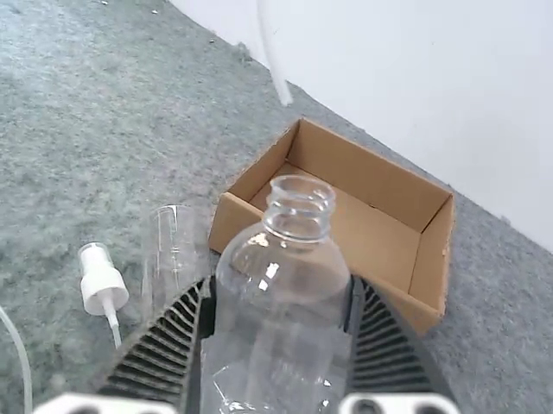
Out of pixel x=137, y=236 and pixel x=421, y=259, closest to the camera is pixel x=137, y=236.
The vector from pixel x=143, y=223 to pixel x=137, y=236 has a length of 0.015 m.
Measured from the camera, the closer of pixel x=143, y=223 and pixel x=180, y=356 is pixel x=180, y=356.
